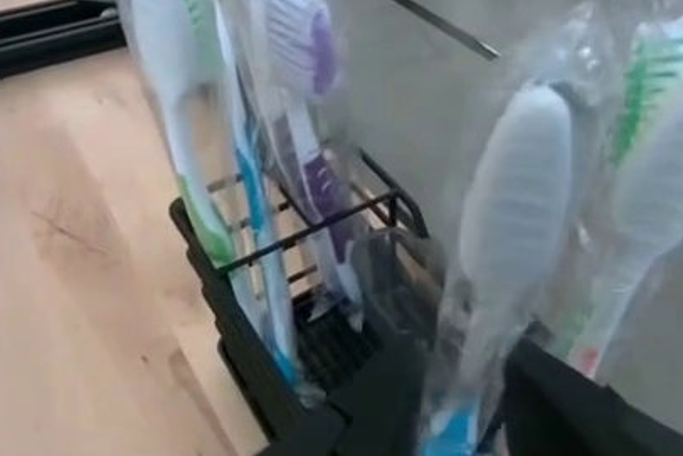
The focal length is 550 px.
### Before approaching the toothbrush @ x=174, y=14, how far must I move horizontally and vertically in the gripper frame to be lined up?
Left: 59 mm, then up: 64 mm.

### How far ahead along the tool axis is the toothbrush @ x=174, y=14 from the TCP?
Approx. 28 mm.

